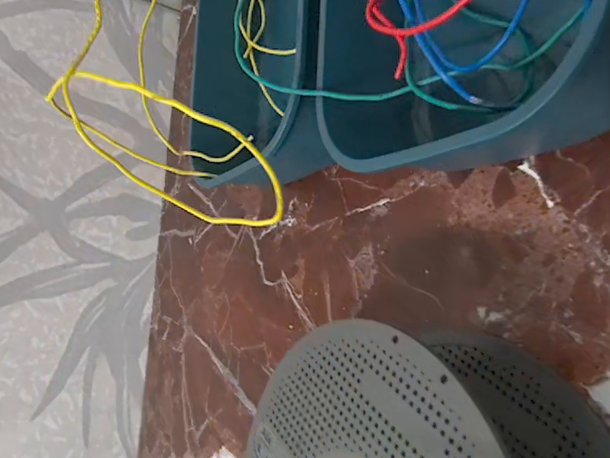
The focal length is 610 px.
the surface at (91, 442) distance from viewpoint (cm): 72.3
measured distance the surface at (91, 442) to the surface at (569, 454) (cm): 61.0
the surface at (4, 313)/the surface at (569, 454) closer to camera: surface at (569, 454)
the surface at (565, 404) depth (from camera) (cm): 26.6
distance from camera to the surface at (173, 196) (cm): 68.8
